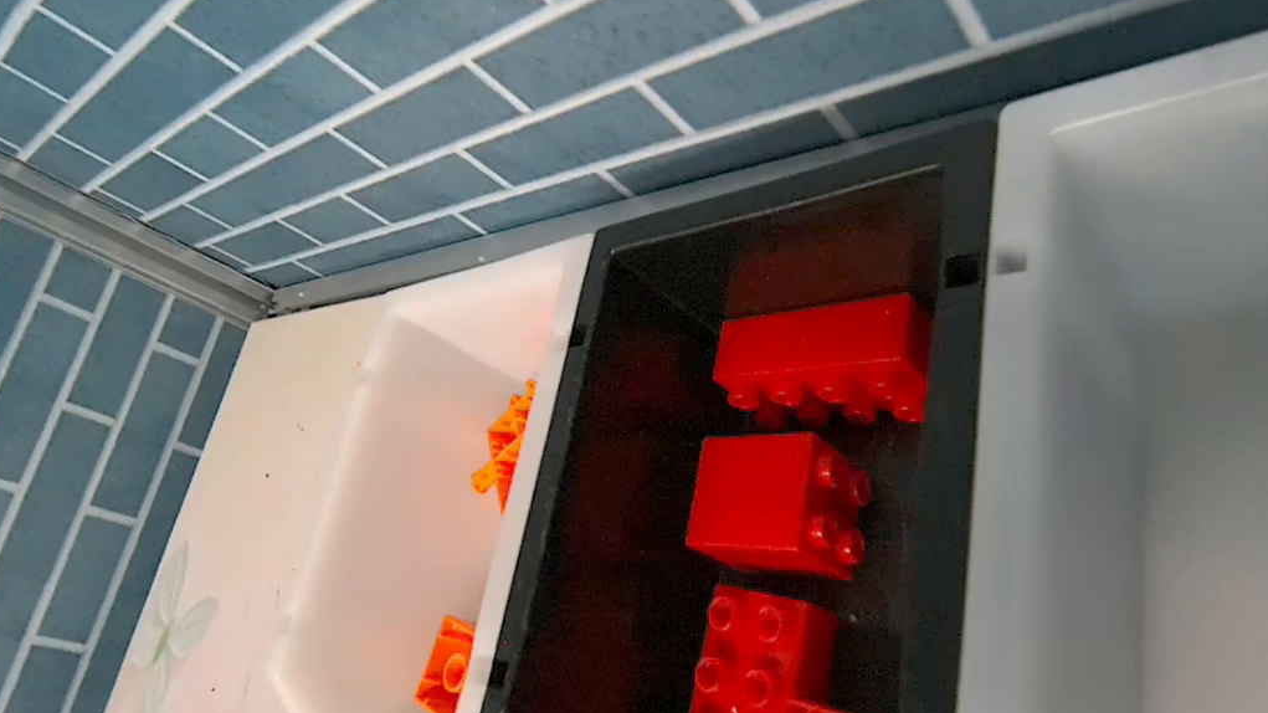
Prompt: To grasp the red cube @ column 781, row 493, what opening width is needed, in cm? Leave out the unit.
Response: 4.8

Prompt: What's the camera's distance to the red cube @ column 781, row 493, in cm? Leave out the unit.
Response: 23.4

